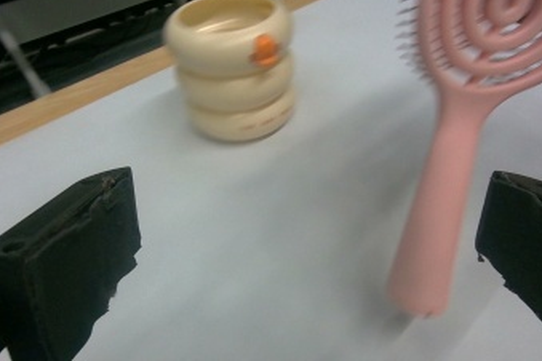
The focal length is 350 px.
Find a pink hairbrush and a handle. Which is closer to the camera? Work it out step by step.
Pink hairbrush: pixel (534, 26), depth ≈ 13.1 cm
Handle: pixel (419, 281), depth ≈ 15.8 cm
Compare the depths: 13.1 < 15.8
Closer to the camera: pink hairbrush
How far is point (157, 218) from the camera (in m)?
0.26
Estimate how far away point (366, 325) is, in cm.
19.4
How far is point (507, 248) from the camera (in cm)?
8.1
